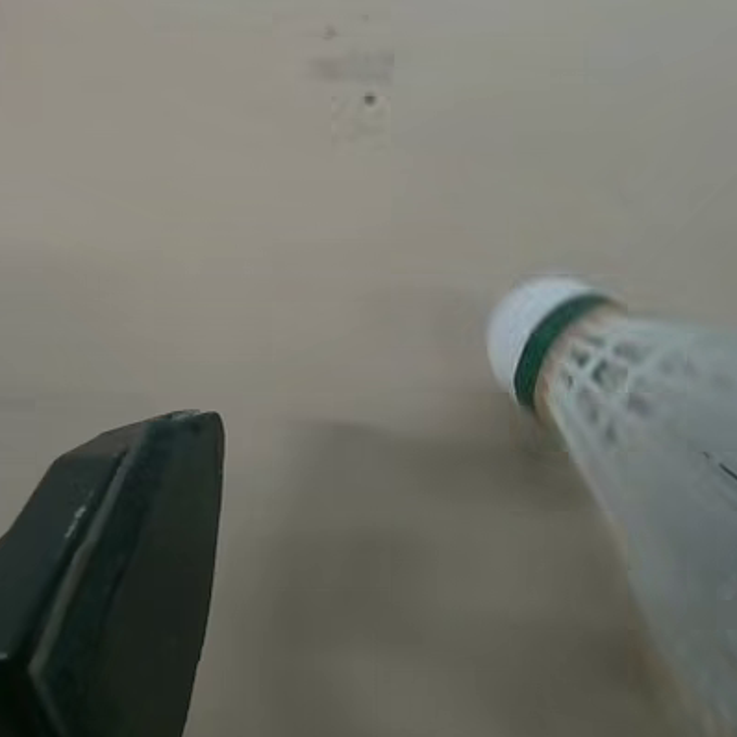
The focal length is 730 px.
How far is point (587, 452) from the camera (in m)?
0.10
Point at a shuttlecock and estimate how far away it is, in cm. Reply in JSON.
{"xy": [689, 426], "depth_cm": 8.7}
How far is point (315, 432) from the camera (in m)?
0.13
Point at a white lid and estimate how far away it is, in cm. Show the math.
Position in the image: (532, 299)
Edges: (491, 364), (567, 278)
Span in pixels = sqrt((567 - 491)^2 + (364 - 278)^2) = 115 px
Real span ≈ 2.1 cm
Depth = focal length * real span / span in pixels = 730 * 2.1 / 115 = 13.3 cm
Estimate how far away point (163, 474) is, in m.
0.07
